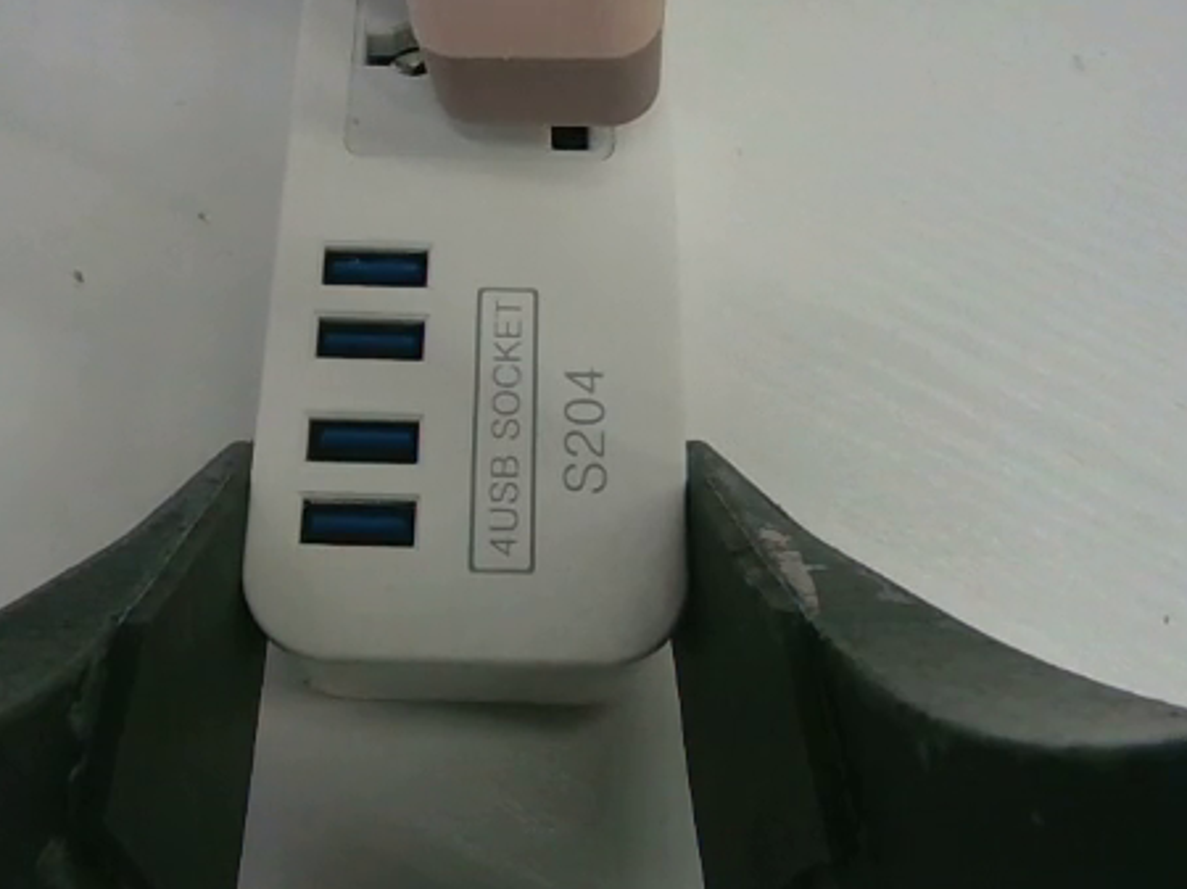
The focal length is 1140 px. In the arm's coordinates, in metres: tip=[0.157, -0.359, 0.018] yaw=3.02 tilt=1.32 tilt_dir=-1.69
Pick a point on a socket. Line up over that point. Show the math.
Socket: at (473, 455)
Spot straight below the gripper: (475, 467)
Gap right in the image ≈ 0.001 m
Gap up in the image ≈ -0.006 m
Image right, in the arm's axes = (cos(yaw), sin(yaw)) = (cos(3.02), sin(3.02)) = (-0.993, 0.121)
Image up, in the arm's axes = (-sin(yaw), cos(yaw)) = (-0.121, -0.993)
Move = gap right × image right + gap up × image up = 0.001 × (-0.993, 0.121) + (-0.006) × (-0.121, -0.993) = (0.000, 0.006) m
New position = tip + move = (0.157, -0.359) + (0.000, 0.006) = (0.157, -0.353) m
Length of the move = √(0.000² + 0.006²) = 0.006 m
Lined up already (within 0.02 m)? 0.006 < 0.02, so yes
